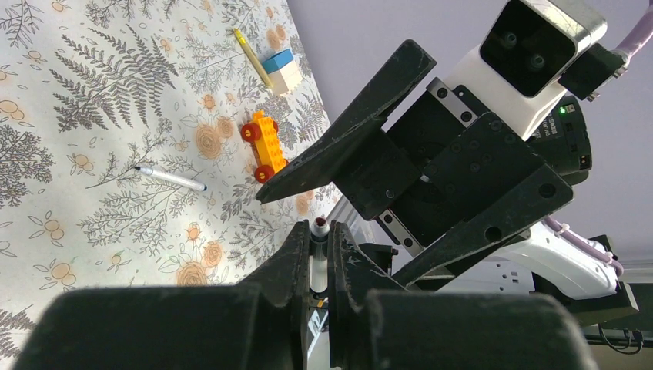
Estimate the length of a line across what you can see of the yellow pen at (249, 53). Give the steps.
Actual span ≈ 10.7 cm
Edges: (235, 28), (271, 89)
Span in pixels = √((271 - 235)² + (89 - 28)²) = 71 px
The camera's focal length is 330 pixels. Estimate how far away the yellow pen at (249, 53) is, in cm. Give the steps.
Distance from the camera = focal length × actual span / span in pixels = 330 × 10.7 / 71 = 49.7 cm
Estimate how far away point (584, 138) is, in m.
0.220
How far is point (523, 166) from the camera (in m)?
0.172
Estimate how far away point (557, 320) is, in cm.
3.2
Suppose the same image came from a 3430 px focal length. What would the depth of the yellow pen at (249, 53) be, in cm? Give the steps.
Distance from the camera = focal length × actual span / span in pixels = 3430 × 10.7 / 71 = 516.9 cm
